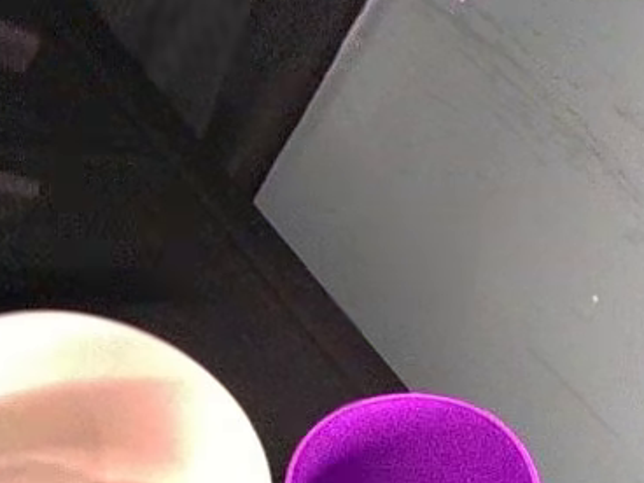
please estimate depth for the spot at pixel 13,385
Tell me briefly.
Seen from the camera, the spot at pixel 13,385 lies at a depth of 27 cm.
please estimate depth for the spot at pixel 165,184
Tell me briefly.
Seen from the camera, the spot at pixel 165,184 lies at a depth of 51 cm.
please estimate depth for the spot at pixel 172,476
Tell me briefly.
Seen from the camera, the spot at pixel 172,476 lies at a depth of 29 cm.
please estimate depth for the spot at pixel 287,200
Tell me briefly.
Seen from the camera, the spot at pixel 287,200 lies at a depth of 92 cm.
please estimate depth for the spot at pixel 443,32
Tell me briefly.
Seen from the camera, the spot at pixel 443,32 lies at a depth of 76 cm.
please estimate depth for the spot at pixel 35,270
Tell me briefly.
Seen from the camera, the spot at pixel 35,270 lies at a depth of 39 cm.
